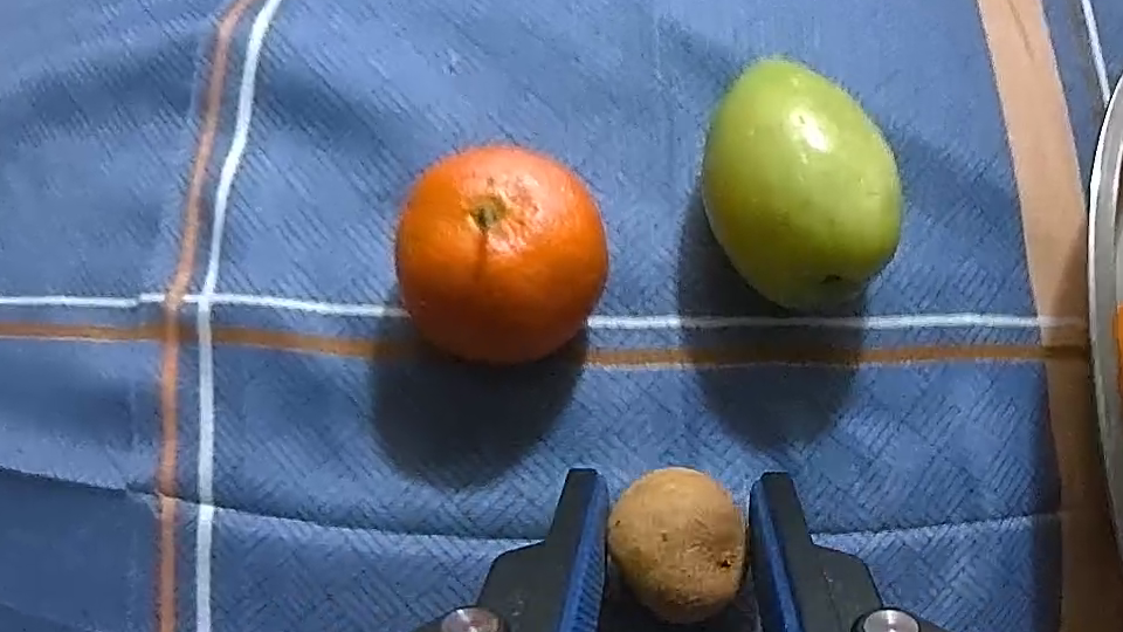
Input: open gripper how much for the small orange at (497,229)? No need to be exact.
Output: About 4 cm
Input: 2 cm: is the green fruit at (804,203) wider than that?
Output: Yes
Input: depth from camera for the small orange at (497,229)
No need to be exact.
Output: About 12 cm
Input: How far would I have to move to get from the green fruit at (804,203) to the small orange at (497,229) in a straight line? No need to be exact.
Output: About 5 cm
